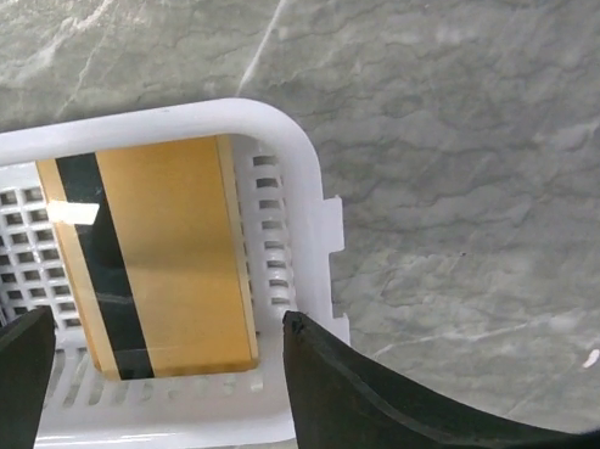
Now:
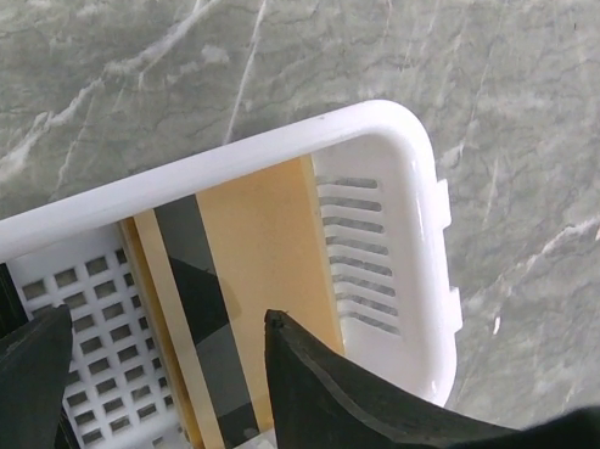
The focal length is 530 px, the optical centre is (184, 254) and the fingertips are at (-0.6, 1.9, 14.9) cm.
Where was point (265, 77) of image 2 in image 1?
[310, 3]
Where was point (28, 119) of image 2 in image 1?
[56, 22]
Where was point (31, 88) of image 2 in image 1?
out of view
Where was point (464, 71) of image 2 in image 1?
out of view
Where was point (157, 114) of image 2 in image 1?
[178, 32]
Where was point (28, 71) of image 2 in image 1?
out of view
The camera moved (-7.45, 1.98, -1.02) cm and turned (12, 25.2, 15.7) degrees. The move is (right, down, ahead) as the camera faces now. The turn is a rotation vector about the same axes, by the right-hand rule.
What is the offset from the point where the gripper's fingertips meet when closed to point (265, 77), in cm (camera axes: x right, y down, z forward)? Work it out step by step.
In image 1: (310, 3)
Lens distortion: small
Without the rotation = (310, 3) rotated by (-12, -25.2, -15.7) degrees = (20, 134)
Parallax in x = 20 - 265 = -245 px
Pixels from centre = 20 - 184 = -164 px
Depth = (focal length * move right - pixels from centre * move ahead) / parallax = (530 * (-7.45) - (-164) * (-1.02)) / (-245) = (-3948.5 - 167.28) / (-245) = -4115.78 / (-245) = 16.8 cm
Right of the camera = (x - centre x) * depth / focal length = (265 - 184) * 16.8 / 530 = 2.6 cm
Down from the camera = (y - centre y) * depth / focal length = (77 - 254) * 16.8 / 530 = -5.6 cm
From the fingertips = (right, down, depth) - fingertips = (2.6, -5.6, 16.8) - (-0.6, 1.9, 14.9) = (3.2, -7.5, 1.9) cm
Is that point where the fingertips would close? no
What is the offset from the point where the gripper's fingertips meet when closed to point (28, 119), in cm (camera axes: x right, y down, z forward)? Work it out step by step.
In image 1: (56, 22)
Lens distortion: small
Without the rotation = (56, 22) rotated by (-12, -25.2, -15.7) degrees = (-279, 189)
Parallax in x = -279 - 28 = -307 px
Pixels from centre = -279 - 184 = -463 px
Depth = (focal length * move right - pixels from centre * move ahead) / parallax = (530 * (-7.45) - (-463) * (-1.02)) / (-307) = (-3948.5 - 472.26) / (-307) = -4420.76 / (-307) = 14.4 cm
Right of the camera = (x - centre x) * depth / focal length = (28 - 184) * 14.4 / 530 = -4.2 cm
Down from the camera = (y - centre y) * depth / focal length = (119 - 254) * 14.4 / 530 = -3.7 cm
From the fingertips = (right, down, depth) - fingertips = (-4.2, -3.7, 14.4) - (-0.6, 1.9, 14.9) = (-3.6, -5.6, -0.5) cm
Is that point where the fingertips would close? no
